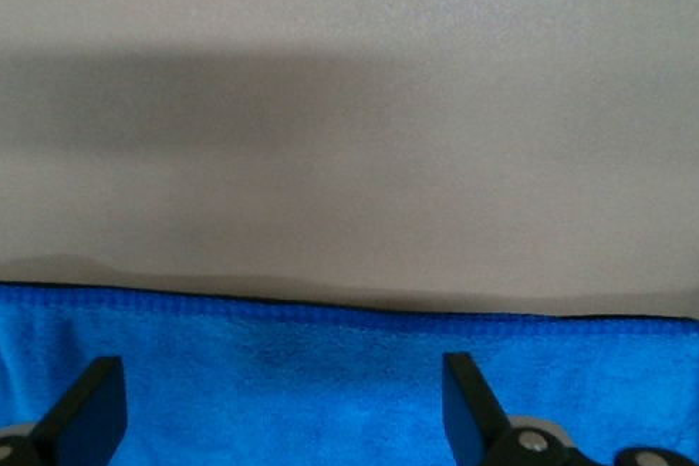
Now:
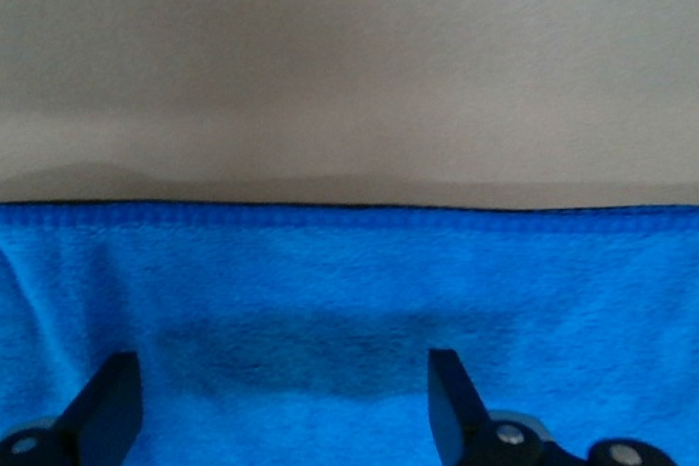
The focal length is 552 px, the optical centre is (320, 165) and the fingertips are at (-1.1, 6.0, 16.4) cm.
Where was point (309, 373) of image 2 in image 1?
[231, 437]
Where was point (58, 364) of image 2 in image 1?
[23, 417]
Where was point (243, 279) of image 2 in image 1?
[180, 355]
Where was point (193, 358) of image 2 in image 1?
[136, 419]
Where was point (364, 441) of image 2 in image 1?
out of view
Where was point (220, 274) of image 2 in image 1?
[161, 350]
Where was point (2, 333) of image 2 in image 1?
out of view
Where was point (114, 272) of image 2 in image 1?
[76, 343]
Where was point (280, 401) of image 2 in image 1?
[207, 460]
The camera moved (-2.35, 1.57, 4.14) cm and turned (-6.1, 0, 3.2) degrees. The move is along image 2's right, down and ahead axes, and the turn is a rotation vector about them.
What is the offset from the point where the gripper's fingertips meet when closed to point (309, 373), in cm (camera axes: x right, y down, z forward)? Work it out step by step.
In image 1: (231, 437)
Lens distortion: small
Corrected for the turn = (231, 437) rotated by (6.1, 0, -3.2) degrees = (248, 372)
Shift in x = 248 - 309 = -61 px
Pixels from centre = 248 - 320 = -72 px
Depth = (focal length × move right - pixels from centre × move ahead) / shift = (552 × (-2.35) - (-72) × 4.14) / (-61) = (-1297.2 - (-298.08)) / (-61) = -999.12 / (-61) = 16.4 cm
Right of the camera = (x - centre x) × depth / focal length = (309 - 320) × 16.4 / 552 = -0.3 cm
Down from the camera = (y - centre y) × depth / focal length = (373 - 165) × 16.4 / 552 = 6.2 cm
From the fingertips = (right, down, depth) - fingertips = (-0.3, 6.2, 16.4) - (-1.1, 6.0, 16.4) = (0.8, 0.2, 0.0) cm
Would closing now pinch that exact spot? yes
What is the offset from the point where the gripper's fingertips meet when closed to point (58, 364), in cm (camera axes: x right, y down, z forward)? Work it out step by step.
In image 1: (23, 417)
Lens distortion: small
Corrected for the turn = (23, 417) rotated by (6.1, 0, -3.2) degrees = (48, 364)
Shift in x = 48 - 58 = -10 px
Pixels from centre = 48 - 320 = -272 px
Depth = (focal length × move right - pixels from centre × move ahead) / shift = (552 × (-2.35) - (-272) × 4.14) / (-10) = (-1297.2 - (-1126.08)) / (-10) = -171.12 / (-10) = 17.1 cm
Right of the camera = (x - centre x) × depth / focal length = (58 - 320) × 17.1 / 552 = -8.1 cm
Down from the camera = (y - centre y) × depth / focal length = (364 - 165) × 17.1 / 552 = 6.2 cm
From the fingertips = (right, down, depth) - fingertips = (-8.1, 6.2, 17.1) - (-1.1, 6.0, 16.4) = (-7.0, 0.2, 0.7) cm
Would closing now pinch that exact spot? no
